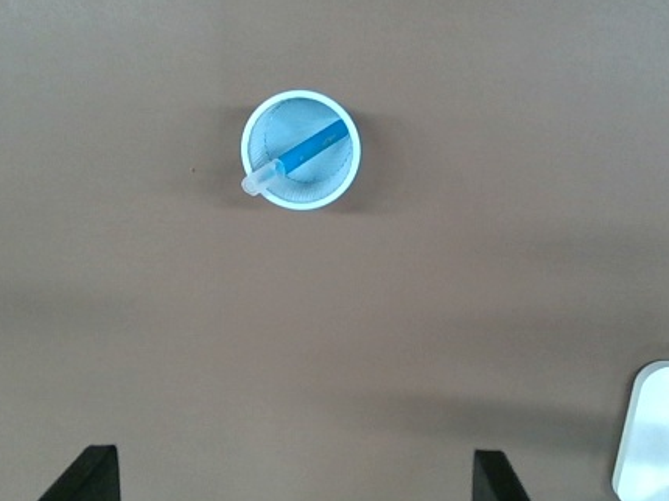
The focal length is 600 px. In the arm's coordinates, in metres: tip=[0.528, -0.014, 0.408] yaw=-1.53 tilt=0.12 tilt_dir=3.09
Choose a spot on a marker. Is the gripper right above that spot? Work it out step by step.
Marker: pixel (299, 154)
Where the gripper would land: (330, 205)
Gap right in the picture ≈ -0.023 m
Gap up in the picture ≈ 0.053 m
Picture right, in the arm's axes = (cos(yaw), sin(yaw)) = (cos(-1.53), sin(-1.53)) = (0.041, -0.999)
Picture up, in the arm's axes = (-sin(yaw), cos(yaw)) = (0.999, 0.041)
Move = gap right · picture right + gap up · picture up = -0.023 · (0.041, -0.999) + 0.053 · (0.999, 0.041) = (0.052, 0.025) m
Target = tip + move = (0.528, -0.014) + (0.052, 0.025) = (0.580, 0.011) m
Length of the move = √(0.052² + 0.025²) = 0.058 m
Lined up (within 0.02 m)? 0.058 ≥ 0.02, so no
